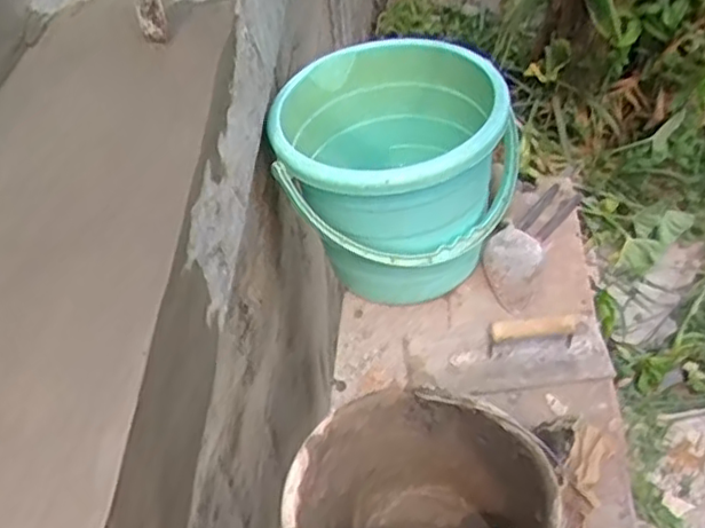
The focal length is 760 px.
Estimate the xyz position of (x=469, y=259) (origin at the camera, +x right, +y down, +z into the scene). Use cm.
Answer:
(16.2, -0.6, 104.5)

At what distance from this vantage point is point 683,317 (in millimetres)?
2583

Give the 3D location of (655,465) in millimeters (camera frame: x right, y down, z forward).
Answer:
(907, 604, 2272)

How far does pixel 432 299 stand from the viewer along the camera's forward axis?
3.498 feet

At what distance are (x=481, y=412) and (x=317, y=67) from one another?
1.779ft

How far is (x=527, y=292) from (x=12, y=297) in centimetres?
75.3

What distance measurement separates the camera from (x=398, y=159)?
3.898 feet

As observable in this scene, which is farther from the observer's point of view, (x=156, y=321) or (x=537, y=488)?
(x=537, y=488)

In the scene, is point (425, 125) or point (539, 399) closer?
point (539, 399)

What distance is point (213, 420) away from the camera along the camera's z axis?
768mm

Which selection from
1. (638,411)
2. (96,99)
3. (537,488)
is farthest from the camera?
(638,411)

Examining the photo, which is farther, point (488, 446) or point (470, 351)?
point (470, 351)

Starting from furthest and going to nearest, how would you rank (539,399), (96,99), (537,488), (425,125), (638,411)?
1. (638,411)
2. (425,125)
3. (539,399)
4. (537,488)
5. (96,99)

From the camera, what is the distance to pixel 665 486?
2227 millimetres

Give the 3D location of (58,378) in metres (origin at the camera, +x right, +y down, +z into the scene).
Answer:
(-0.185, 0.072, 0.475)

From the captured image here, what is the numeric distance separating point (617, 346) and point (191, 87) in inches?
86.75

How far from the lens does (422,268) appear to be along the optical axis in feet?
3.135

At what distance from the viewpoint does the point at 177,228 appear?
555 millimetres

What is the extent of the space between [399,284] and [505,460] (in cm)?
31.1

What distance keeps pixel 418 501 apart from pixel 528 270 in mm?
383

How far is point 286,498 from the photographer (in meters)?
0.738

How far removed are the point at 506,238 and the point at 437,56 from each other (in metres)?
0.281

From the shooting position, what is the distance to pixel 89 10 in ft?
2.446
